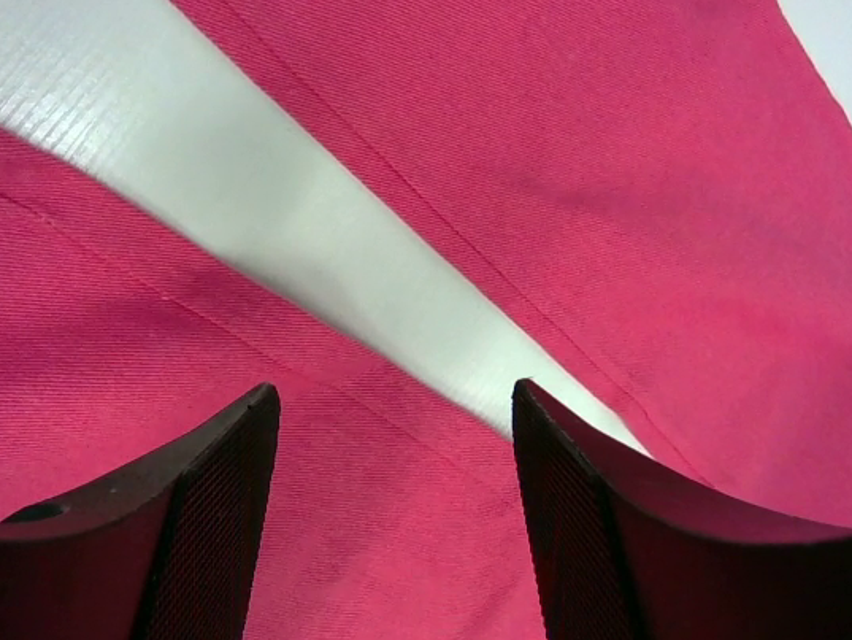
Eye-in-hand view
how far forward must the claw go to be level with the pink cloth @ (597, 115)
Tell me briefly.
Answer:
Close to 166mm.
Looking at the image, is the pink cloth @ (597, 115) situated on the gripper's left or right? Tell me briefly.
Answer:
I'd say right.
